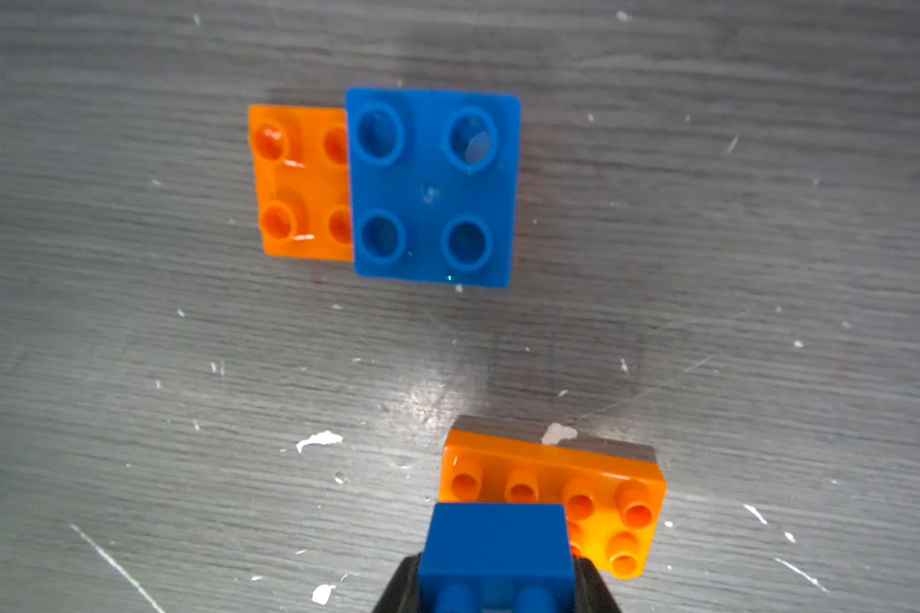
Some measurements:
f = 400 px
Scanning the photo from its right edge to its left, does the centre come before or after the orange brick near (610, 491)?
After
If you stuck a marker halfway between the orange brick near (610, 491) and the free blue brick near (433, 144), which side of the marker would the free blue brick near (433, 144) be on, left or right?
Left
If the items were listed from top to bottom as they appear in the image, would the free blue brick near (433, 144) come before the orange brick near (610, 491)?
Yes
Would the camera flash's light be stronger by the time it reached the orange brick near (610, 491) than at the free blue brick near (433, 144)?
No
